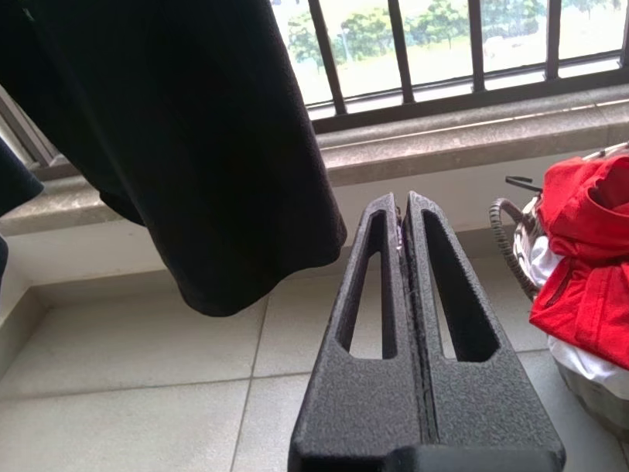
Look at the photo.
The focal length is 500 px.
point (7, 229) or point (623, 308) nearer to camera
a: point (7, 229) b: point (623, 308)
-> b: point (623, 308)
How far does the camera sit from point (185, 376)?
a: 102.6 centimeters b: 200.2 centimeters
-> a: 102.6 centimeters
What's the distance between point (185, 376) and point (434, 15)?
a: 651.8 centimeters b: 164.4 centimeters c: 82.6 centimeters d: 327.4 centimeters
-> c: 82.6 centimeters
Compute the depth of point (215, 118) in camera coordinates.
a: 32.2 centimeters b: 46.3 centimeters
-> a: 32.2 centimeters
Quick one: depth of point (434, 15)?
a: 41.5 centimeters b: 10.0 centimeters c: 84.5 centimeters d: 20.3 centimeters
-> c: 84.5 centimeters
What's the depth of point (267, 393) in this frame?
a: 64.0 centimeters b: 139.8 centimeters c: 43.3 centimeters d: 94.5 centimeters
-> d: 94.5 centimeters
From the camera's point of view, is point (512, 15) more than 170 centimeters away?
a: No b: Yes
-> a: No
Length of the straight line joining point (623, 308) and point (512, 15)?
a: 7.9 centimeters b: 58.9 centimeters c: 15.5 centimeters d: 30.2 centimeters
-> b: 58.9 centimeters
